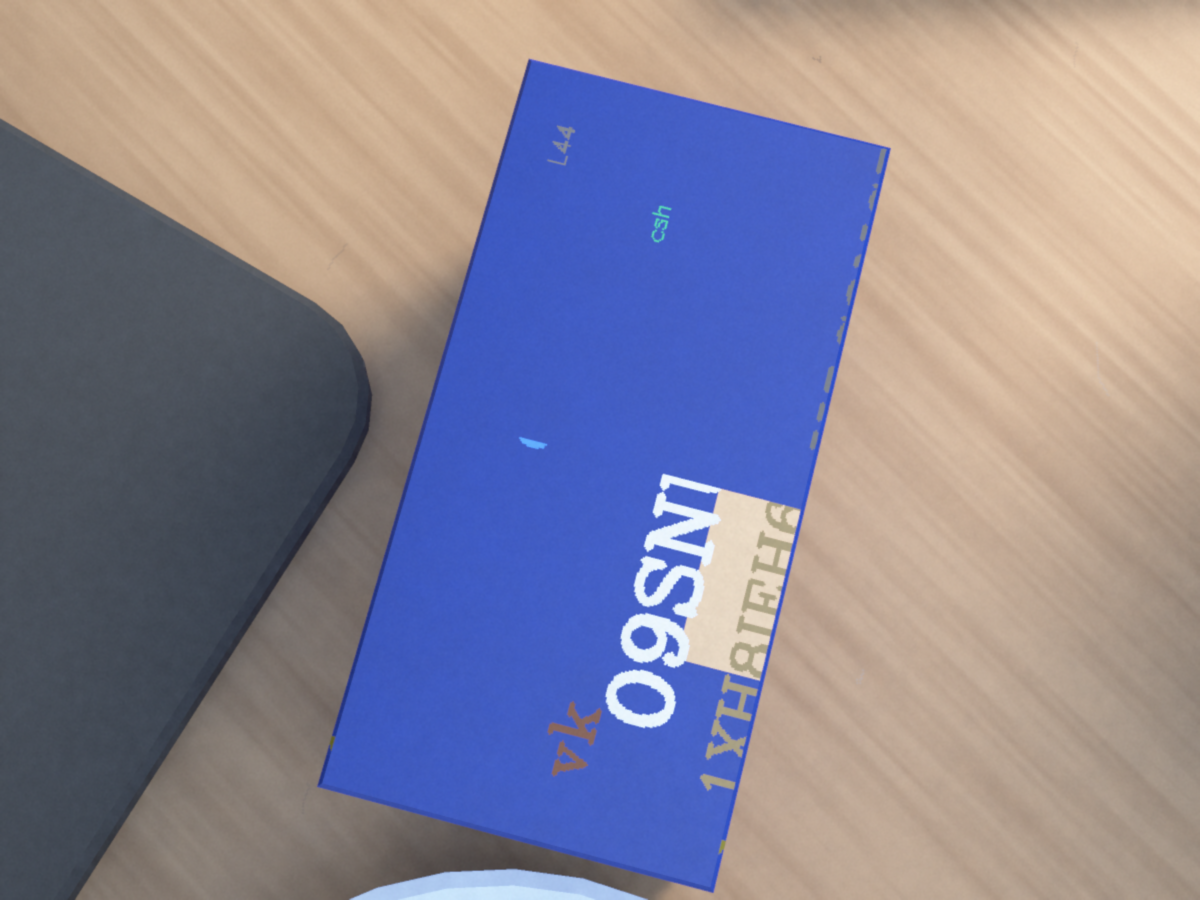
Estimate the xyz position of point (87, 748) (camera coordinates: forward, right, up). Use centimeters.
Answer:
(34.4, -10.7, -6.2)

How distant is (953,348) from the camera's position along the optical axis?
37.4 centimetres

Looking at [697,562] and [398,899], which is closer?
[697,562]

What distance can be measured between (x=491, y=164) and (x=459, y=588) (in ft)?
0.446

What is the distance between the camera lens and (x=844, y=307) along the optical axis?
0.953 ft

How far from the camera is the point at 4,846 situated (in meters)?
0.340

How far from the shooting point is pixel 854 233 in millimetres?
293

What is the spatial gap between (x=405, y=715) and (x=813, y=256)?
107mm

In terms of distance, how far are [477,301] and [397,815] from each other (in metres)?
0.123

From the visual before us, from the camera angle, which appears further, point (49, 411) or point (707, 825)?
point (49, 411)

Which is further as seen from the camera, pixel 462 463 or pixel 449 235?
pixel 449 235

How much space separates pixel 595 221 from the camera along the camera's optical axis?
293 millimetres

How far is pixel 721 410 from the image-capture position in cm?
28.6

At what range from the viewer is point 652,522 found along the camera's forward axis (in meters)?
0.282

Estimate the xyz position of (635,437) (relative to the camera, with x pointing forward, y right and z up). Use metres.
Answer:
(0.285, 0.006, 0.002)

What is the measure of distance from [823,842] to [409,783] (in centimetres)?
11.5

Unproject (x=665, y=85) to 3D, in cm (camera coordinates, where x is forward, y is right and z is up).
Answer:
(38.6, 1.5, 8.5)

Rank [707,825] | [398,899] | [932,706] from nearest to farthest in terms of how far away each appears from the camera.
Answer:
[707,825]
[398,899]
[932,706]

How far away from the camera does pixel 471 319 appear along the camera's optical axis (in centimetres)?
28.9

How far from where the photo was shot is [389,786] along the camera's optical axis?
0.273m

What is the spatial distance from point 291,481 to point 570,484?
95mm

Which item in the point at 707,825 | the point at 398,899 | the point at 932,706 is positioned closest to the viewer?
the point at 707,825
